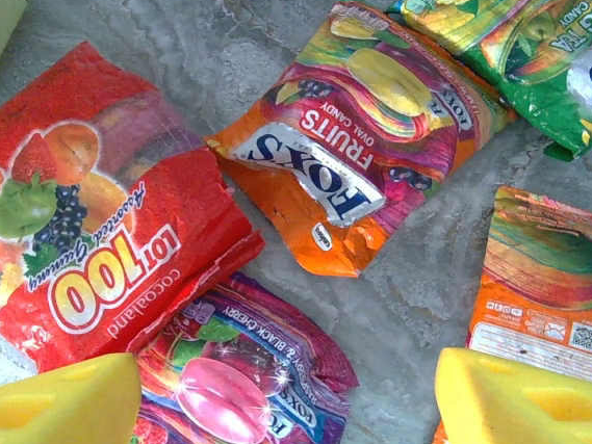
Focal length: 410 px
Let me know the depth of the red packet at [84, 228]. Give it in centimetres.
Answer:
20.0cm
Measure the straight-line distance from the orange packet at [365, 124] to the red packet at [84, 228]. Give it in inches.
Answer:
6.2in
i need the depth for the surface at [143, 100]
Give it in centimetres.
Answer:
22.0cm
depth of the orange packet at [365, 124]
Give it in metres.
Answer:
0.222m
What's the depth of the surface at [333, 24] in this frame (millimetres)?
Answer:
247mm
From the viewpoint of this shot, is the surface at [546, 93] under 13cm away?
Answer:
no
